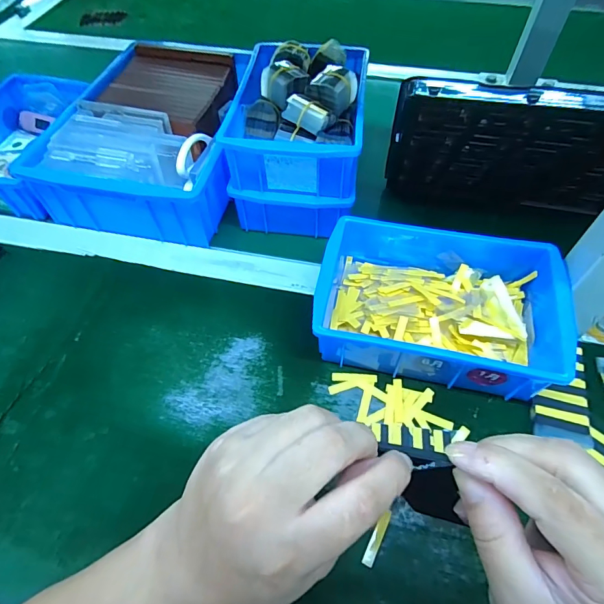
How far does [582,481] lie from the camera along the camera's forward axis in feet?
0.527

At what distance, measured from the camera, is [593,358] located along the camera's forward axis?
0.372m

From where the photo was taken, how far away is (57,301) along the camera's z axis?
1.377ft

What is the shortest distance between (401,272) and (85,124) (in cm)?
38.7

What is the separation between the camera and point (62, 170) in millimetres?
427

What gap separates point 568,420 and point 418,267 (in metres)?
0.186

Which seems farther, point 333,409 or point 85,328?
point 85,328

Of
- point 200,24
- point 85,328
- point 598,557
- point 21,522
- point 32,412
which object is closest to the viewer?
point 598,557

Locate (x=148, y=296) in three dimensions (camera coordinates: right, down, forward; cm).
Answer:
(-15.8, -0.6, 42.3)

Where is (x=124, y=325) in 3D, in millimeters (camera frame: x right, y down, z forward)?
(-175, 23, 403)

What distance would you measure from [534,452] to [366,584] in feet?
0.586

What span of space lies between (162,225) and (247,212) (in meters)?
0.093

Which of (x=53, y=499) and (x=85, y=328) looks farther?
(x=85, y=328)

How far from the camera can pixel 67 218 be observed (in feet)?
1.565

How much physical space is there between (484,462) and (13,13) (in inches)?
44.83

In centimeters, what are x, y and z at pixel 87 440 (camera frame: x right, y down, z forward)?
(-17.5, 11.3, 33.5)

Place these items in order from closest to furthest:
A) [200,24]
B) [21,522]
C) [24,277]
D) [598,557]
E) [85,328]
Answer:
[598,557]
[21,522]
[85,328]
[24,277]
[200,24]

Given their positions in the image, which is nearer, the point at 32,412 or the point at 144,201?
the point at 32,412

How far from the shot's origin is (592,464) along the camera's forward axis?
16.3cm

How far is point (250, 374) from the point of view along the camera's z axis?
1.218 ft

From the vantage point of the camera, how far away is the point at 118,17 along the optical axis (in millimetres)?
841

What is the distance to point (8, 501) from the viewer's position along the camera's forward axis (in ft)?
1.009

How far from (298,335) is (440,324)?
13.1 centimetres
